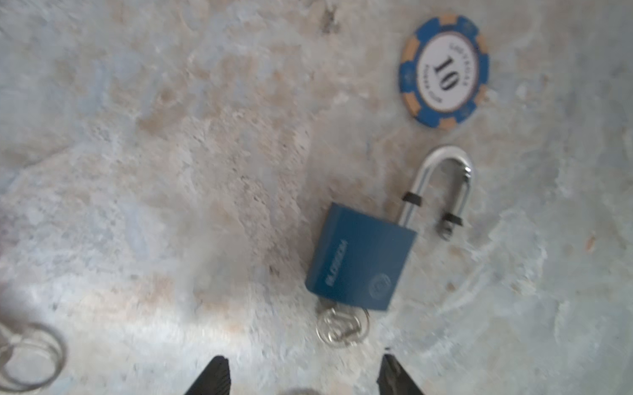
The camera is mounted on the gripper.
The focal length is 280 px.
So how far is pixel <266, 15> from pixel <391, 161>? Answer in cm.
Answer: 7.1
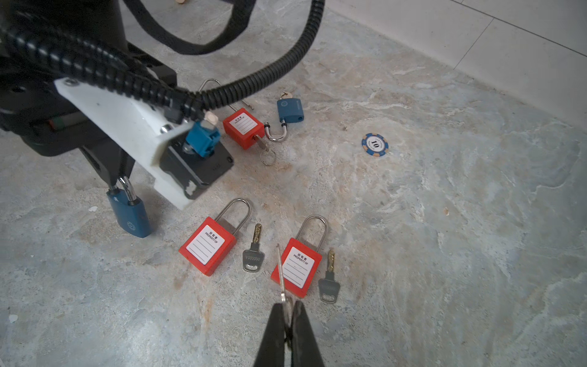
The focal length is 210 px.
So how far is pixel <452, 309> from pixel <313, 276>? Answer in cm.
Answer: 16.3
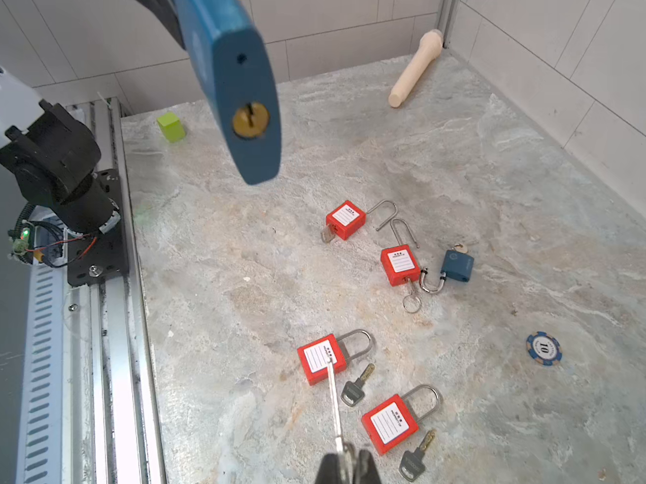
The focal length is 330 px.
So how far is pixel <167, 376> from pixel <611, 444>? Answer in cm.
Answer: 48.8
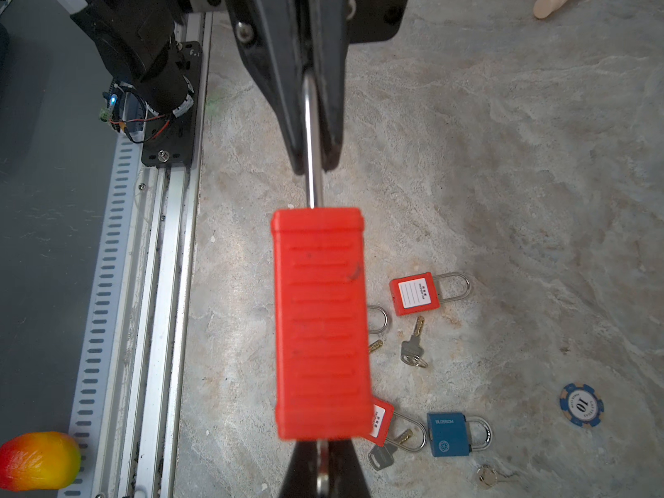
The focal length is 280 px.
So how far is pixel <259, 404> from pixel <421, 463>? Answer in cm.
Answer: 18.3
